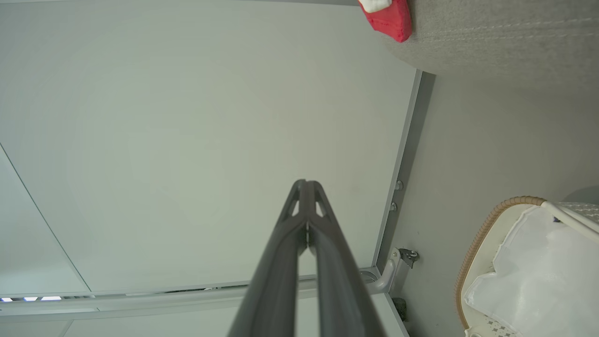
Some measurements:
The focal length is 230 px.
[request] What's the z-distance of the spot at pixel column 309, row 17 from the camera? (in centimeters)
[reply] 55.6 cm.
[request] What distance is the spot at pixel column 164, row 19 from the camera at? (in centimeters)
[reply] 52.8 cm.
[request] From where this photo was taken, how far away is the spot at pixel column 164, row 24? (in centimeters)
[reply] 53.1 cm.
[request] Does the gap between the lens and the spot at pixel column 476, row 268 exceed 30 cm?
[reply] Yep.
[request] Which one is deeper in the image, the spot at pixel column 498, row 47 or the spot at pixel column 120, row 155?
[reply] The spot at pixel column 120, row 155.
